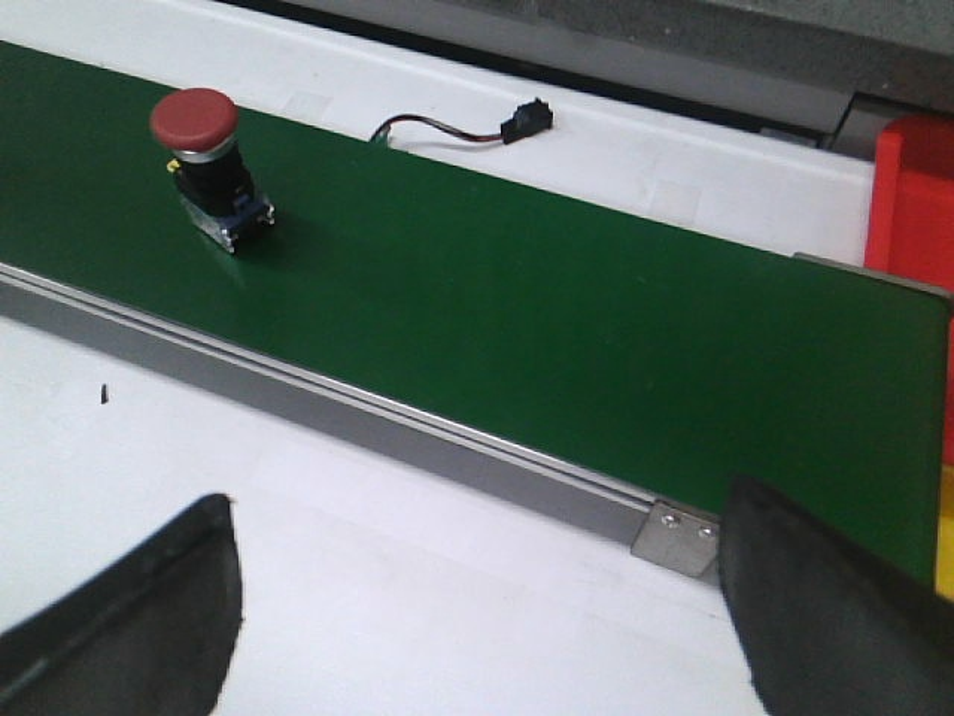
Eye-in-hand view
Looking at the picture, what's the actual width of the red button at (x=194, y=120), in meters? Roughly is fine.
0.04 m

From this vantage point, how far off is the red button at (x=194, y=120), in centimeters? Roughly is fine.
33 cm

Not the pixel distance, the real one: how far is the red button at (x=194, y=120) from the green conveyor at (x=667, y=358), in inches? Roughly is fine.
9 in

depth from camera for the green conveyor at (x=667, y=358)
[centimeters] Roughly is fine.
34 cm

